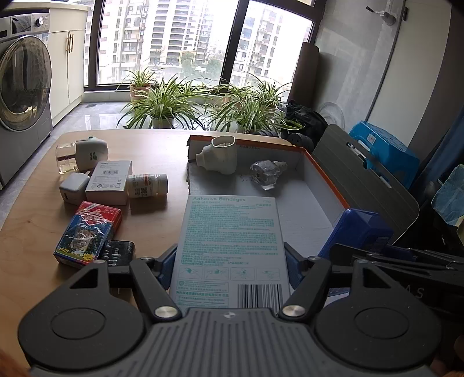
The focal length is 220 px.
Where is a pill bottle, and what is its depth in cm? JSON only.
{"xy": [148, 186], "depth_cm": 27.3}
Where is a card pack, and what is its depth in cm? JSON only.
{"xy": [87, 232], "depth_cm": 20.3}
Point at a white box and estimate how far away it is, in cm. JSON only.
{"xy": [110, 181], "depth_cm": 26.2}
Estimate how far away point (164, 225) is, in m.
0.26
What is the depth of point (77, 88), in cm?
127.1
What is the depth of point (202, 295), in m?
0.11
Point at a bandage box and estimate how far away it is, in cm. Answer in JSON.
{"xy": [232, 246], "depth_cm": 12.9}
